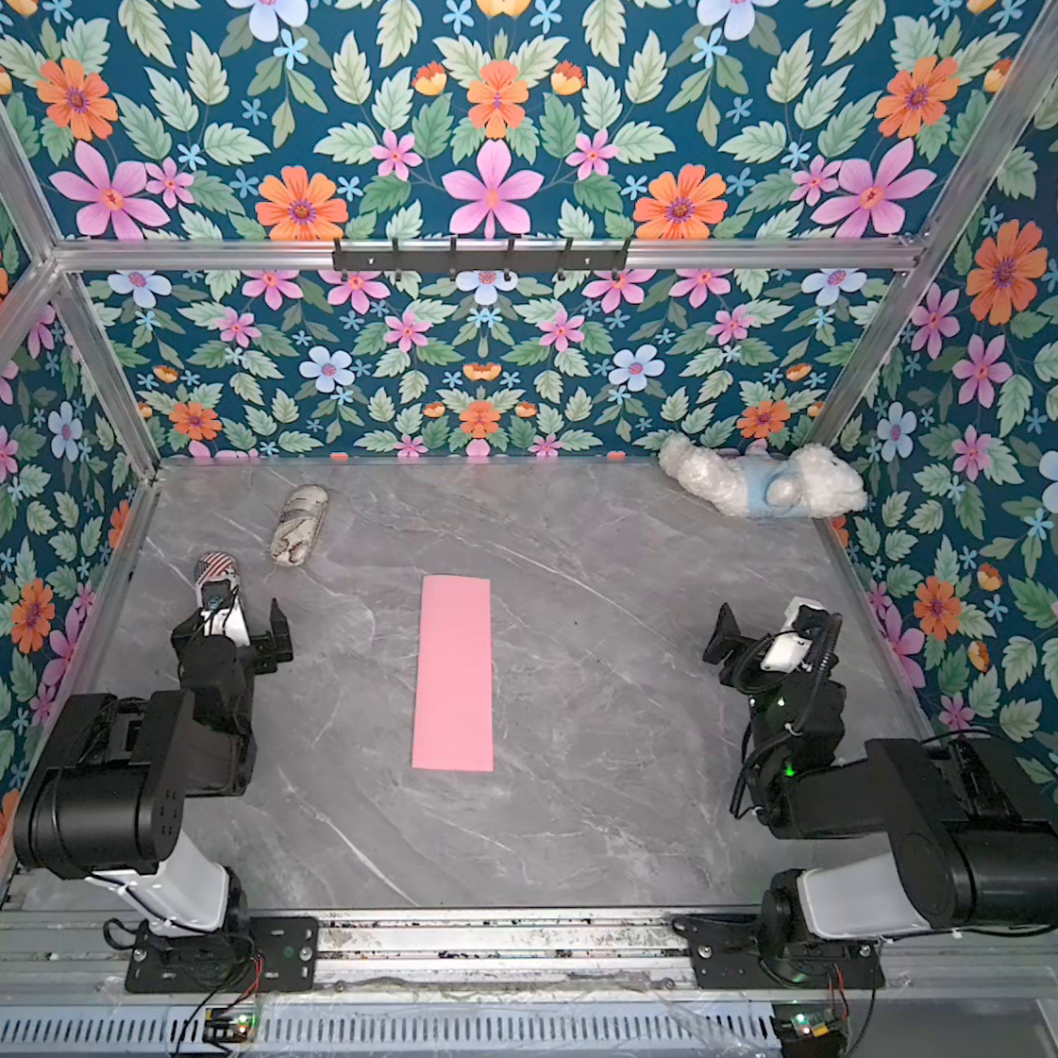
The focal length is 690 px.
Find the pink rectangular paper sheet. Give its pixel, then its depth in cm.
(453, 723), 92.1 cm
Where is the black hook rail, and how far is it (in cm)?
(511, 260), 93.6 cm
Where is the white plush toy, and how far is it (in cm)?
(807, 480), 107.3 cm
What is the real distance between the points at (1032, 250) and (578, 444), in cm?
64.6
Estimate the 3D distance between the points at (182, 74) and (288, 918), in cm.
96.1
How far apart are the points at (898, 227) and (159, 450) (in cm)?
120.1
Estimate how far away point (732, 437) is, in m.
1.233
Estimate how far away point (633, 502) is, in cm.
116.8
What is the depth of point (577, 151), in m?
0.857
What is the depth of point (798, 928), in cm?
65.7
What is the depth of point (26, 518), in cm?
94.0
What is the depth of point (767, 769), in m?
0.715
